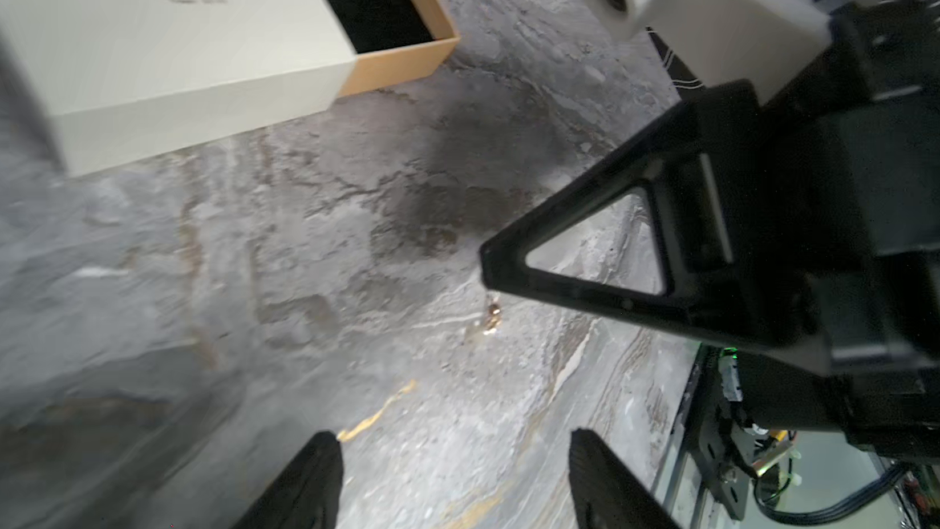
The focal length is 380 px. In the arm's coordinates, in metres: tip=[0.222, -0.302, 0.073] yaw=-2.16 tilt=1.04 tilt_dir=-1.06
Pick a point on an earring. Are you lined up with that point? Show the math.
Earring: pixel (491, 318)
Going straight down, the gripper lands at: (354, 442)
Offset right in the picture ≈ 0.069 m
Offset up in the picture ≈ 0.052 m
Picture right, in the arm's axes = (cos(yaw), sin(yaw)) = (cos(-2.16), sin(-2.16)) = (-0.556, -0.831)
Picture up, in the arm's axes = (-sin(yaw), cos(yaw)) = (0.831, -0.556)
Move = offset right × picture right + offset up × picture up = 0.069 × (-0.556, -0.831) + 0.052 × (0.831, -0.556) = (0.005, -0.086) m
Goal = tip + move = (0.222, -0.302) + (0.005, -0.086) = (0.227, -0.388) m
Distance to move = √(0.005² + (-0.086)²) = 0.086 m
Lined up (within 0.02 m)? 0.086 ≥ 0.02, so no
